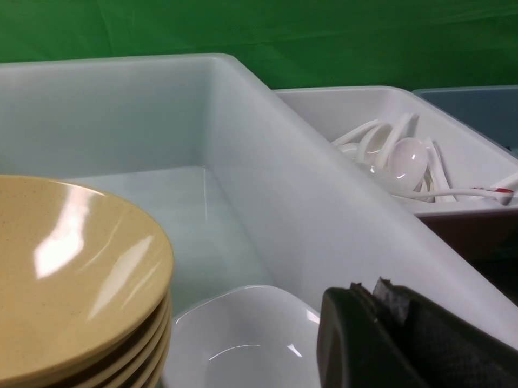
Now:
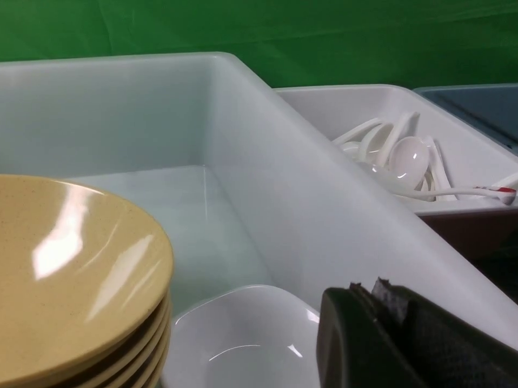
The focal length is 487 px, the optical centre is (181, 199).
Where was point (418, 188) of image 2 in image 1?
[417, 189]
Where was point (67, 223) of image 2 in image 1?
[68, 224]
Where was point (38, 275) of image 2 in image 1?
[39, 274]
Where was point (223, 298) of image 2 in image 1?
[223, 298]
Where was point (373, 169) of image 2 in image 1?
[372, 170]
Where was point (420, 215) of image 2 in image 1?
[419, 216]
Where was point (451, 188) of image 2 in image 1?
[450, 189]
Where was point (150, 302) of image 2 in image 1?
[150, 302]
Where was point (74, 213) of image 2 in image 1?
[75, 214]
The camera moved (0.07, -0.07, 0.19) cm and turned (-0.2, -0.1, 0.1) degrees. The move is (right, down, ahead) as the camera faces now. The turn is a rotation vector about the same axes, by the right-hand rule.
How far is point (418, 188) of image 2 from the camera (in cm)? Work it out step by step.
Same point in image 1: (417, 189)
Lens distortion: small
Corrected for the turn = (417, 189) rotated by (0.2, 0.1, -0.1) degrees = (418, 187)
Disparity in y = 187 - 188 = -1 px, too small to triangulate
Estimated depth: about 55.3 cm
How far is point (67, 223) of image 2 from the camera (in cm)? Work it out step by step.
Same point in image 1: (68, 224)
Lens distortion: small
Corrected for the turn = (68, 224) rotated by (0.2, 0.1, -0.1) degrees = (69, 222)
Disparity in x = 69 - 67 = 2 px, too small to triangulate
Estimated depth: about 36.3 cm
